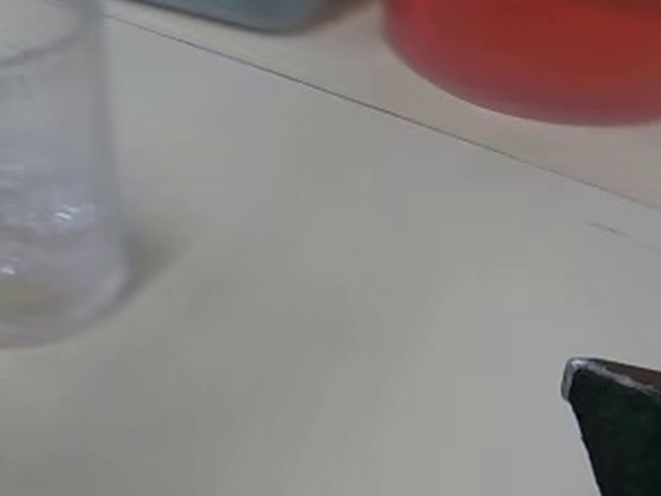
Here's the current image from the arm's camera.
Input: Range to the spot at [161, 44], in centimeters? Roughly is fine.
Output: about 41 cm
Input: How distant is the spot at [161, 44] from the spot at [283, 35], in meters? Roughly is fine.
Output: about 0.06 m
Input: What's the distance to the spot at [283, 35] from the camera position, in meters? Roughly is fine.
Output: about 0.42 m
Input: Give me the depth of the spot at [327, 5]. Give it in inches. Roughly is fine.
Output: about 17 in
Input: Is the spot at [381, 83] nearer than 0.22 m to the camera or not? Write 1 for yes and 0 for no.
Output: 0
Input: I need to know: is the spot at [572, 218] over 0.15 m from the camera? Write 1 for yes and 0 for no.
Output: 1
